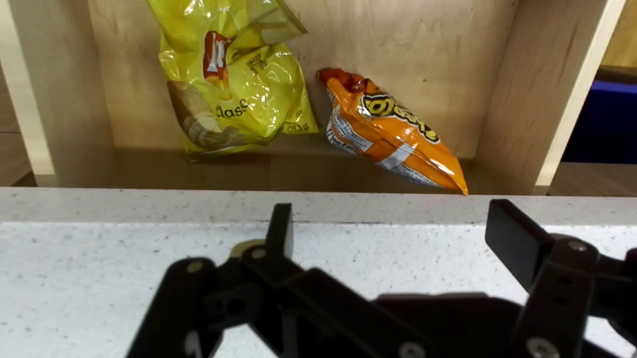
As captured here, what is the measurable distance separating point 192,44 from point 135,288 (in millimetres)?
165

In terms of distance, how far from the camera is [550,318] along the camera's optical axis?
0.250 feet

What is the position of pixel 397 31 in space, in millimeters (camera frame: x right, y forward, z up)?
(63, 304, 120)

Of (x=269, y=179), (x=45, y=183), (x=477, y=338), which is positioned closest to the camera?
(x=477, y=338)

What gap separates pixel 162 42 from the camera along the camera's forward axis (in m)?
0.260

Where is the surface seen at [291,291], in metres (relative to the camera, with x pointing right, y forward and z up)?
(-0.007, 0.090, -0.029)

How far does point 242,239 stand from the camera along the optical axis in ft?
0.648

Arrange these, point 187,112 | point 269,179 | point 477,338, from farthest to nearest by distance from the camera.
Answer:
point 269,179 > point 187,112 > point 477,338

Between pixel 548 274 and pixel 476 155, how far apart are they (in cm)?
28.8

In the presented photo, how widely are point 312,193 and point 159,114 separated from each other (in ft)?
0.567

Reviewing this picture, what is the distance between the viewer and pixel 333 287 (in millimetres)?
89

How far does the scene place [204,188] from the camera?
1.149 ft

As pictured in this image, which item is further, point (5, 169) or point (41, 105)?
point (5, 169)

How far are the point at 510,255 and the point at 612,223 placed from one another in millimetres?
136

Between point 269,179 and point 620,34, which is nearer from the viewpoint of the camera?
point 269,179

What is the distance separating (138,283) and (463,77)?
0.988ft

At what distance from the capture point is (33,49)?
0.701 feet

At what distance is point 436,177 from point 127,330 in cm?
21.7

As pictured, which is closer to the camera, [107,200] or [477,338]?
[477,338]

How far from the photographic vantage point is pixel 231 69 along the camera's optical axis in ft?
0.883

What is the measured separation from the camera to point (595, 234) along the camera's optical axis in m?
0.223

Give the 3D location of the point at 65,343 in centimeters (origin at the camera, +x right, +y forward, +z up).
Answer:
(-15.4, 21.8, -10.1)

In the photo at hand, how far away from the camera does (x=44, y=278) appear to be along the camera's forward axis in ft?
0.643
